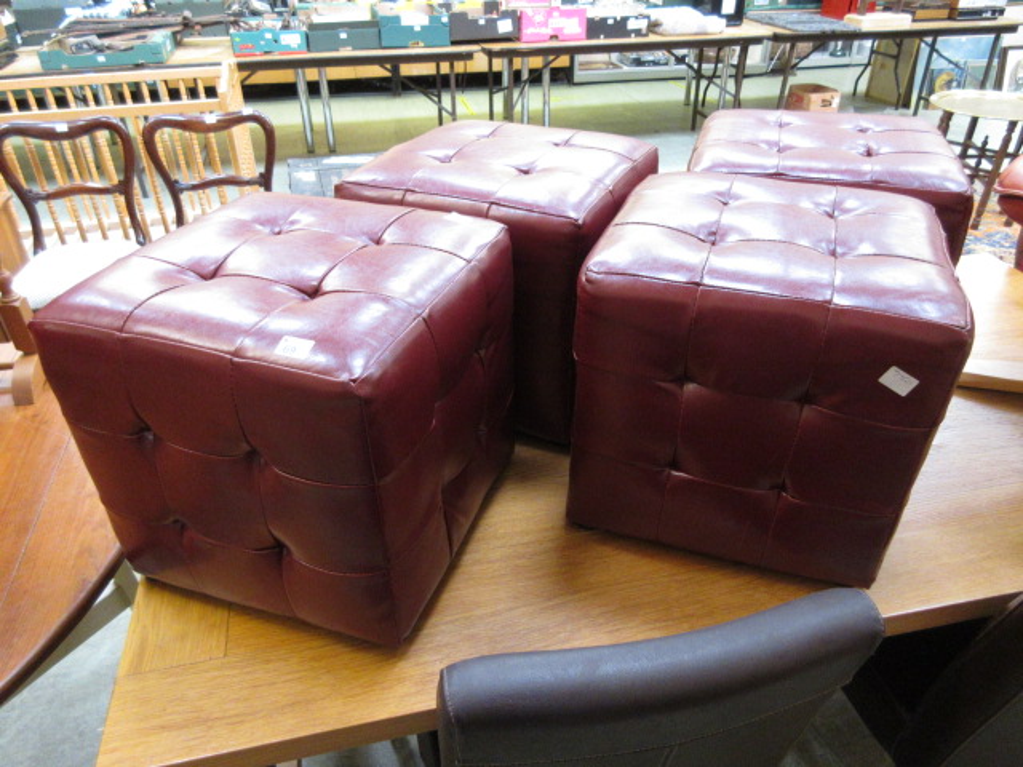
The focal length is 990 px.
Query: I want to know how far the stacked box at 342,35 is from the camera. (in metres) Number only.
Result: 4.936
